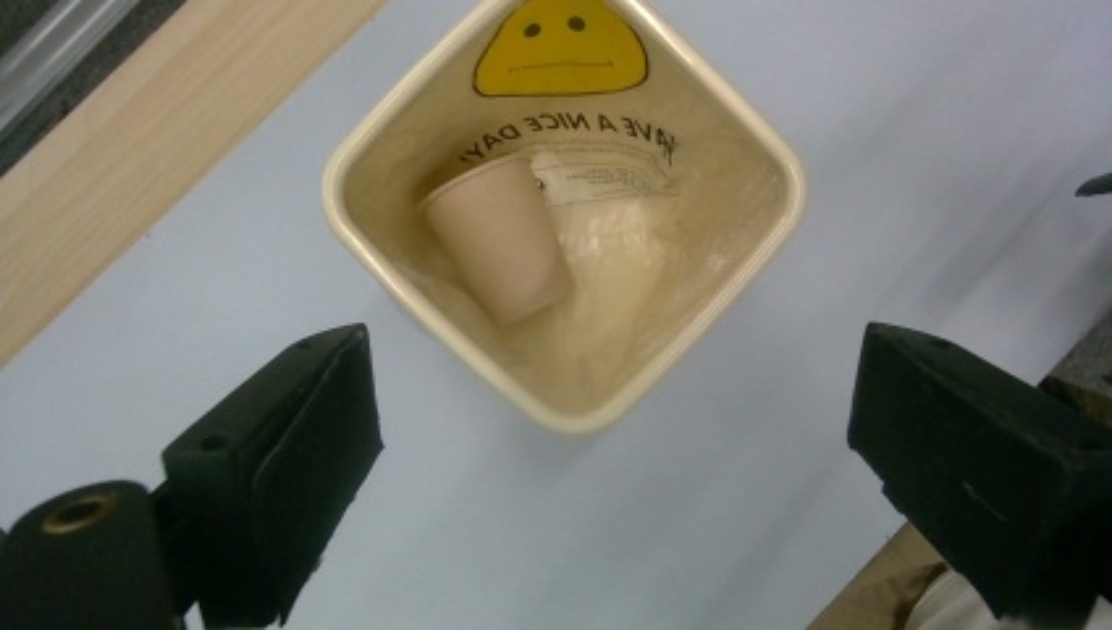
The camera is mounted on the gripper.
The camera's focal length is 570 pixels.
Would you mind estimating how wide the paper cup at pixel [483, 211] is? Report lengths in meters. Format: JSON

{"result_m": 0.058}

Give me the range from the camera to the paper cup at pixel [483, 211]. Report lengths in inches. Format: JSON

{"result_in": 11.9}

